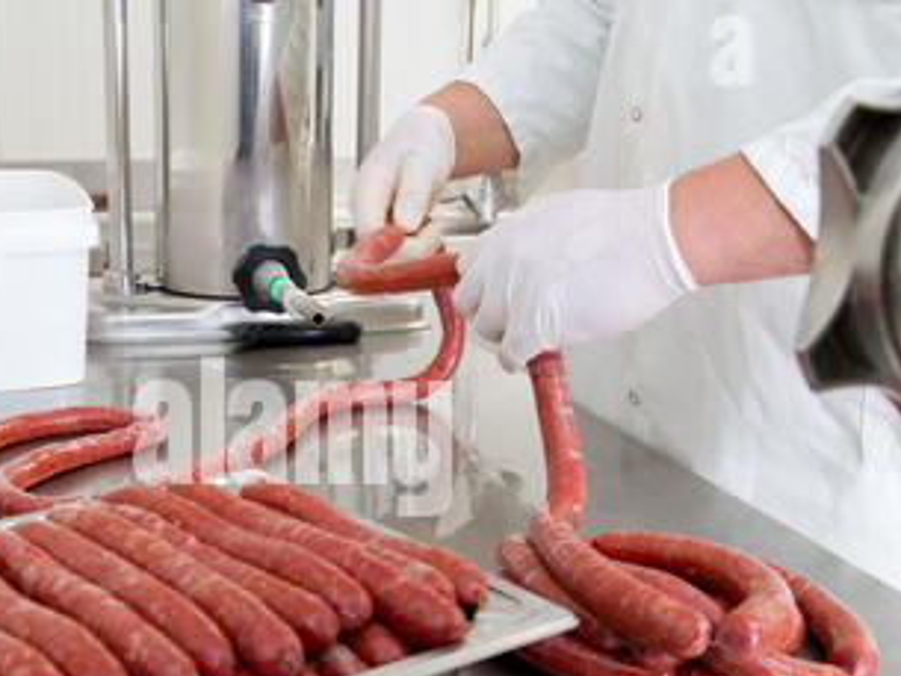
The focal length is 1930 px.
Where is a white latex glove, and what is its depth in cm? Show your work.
Position in the image: (571, 270)
Endpoints: (459, 311), (672, 237)
Span in the image = √((672 - 459)² + (311 - 237)²) = 225 px
True span ≈ 13.7 cm
Distance = focal length · true span / span in the image = 1930 · 13.7 / 225 = 117.5 cm
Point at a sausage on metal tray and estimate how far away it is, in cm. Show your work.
Position in the image: (350, 559)
Endpoints: (172, 485), (465, 630)
Span in the image = √((465 - 172)² + (630 - 485)²) = 327 px
True span ≈ 15.2 cm
Distance = focal length · true span / span in the image = 1930 · 15.2 / 327 = 89.7 cm
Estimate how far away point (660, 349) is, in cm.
139.7
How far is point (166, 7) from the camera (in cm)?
150.7
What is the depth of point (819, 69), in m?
1.282
